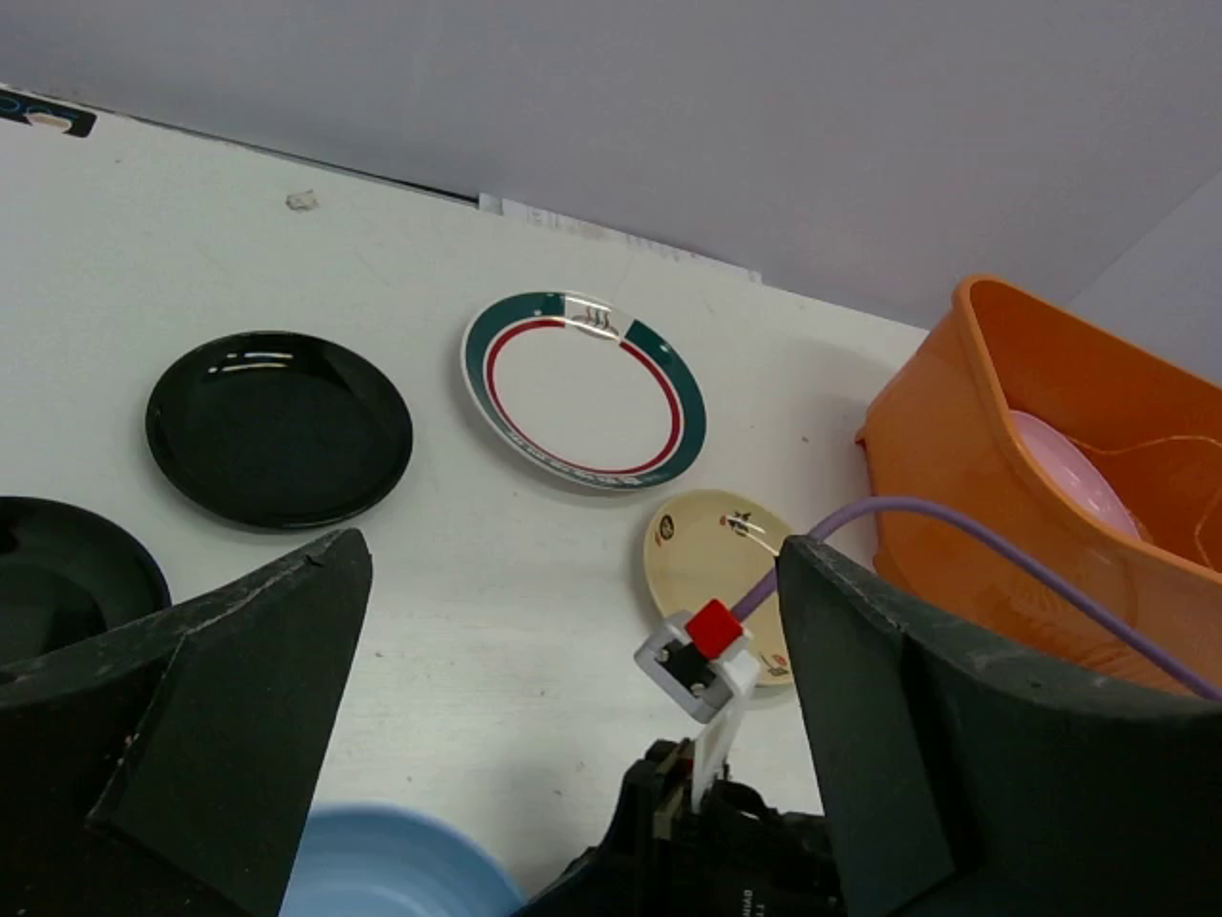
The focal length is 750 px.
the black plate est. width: 150 mm
